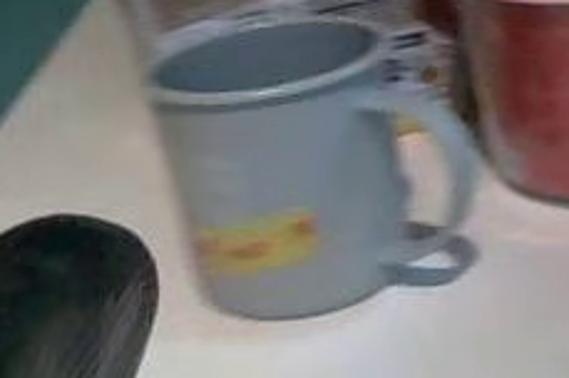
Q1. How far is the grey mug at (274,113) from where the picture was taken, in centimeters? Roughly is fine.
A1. Around 29 centimeters.

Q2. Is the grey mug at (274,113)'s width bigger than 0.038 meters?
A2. Yes.

